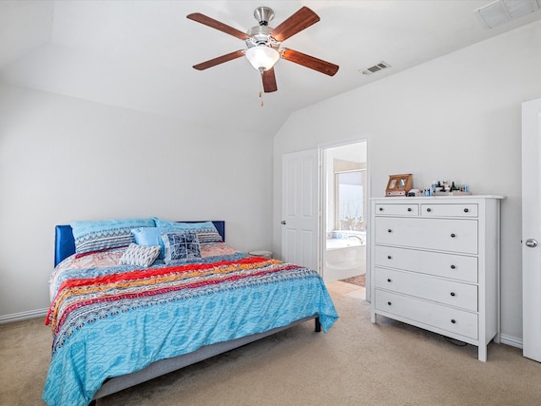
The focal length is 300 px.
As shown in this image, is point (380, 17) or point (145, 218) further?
point (145, 218)

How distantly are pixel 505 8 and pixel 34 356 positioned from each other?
460 centimetres

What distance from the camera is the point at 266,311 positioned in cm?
235

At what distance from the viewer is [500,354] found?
7.89 feet

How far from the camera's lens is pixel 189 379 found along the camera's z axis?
2130 mm

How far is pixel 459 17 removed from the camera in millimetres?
2423

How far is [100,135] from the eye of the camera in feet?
12.2

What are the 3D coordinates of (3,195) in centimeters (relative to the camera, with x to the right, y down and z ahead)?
(-269, -8, 316)

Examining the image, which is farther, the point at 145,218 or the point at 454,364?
the point at 145,218

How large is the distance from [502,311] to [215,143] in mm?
4030

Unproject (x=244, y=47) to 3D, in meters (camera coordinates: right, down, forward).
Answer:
(-0.25, -1.55, 3.00)

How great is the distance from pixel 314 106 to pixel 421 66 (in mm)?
1638

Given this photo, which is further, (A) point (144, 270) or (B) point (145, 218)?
(B) point (145, 218)

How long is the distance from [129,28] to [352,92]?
2.65m

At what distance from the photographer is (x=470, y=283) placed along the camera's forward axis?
2.38 m

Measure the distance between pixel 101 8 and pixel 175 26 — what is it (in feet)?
1.80

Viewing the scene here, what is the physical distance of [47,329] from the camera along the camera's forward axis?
2993 mm

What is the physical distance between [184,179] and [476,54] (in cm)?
370

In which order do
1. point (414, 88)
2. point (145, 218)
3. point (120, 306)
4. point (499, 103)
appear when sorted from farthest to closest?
point (145, 218) > point (414, 88) > point (499, 103) > point (120, 306)

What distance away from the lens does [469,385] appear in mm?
1989

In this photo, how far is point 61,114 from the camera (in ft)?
11.4

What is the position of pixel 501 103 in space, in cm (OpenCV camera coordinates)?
(209, -90, 265)

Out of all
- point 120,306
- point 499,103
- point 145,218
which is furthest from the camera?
point 145,218
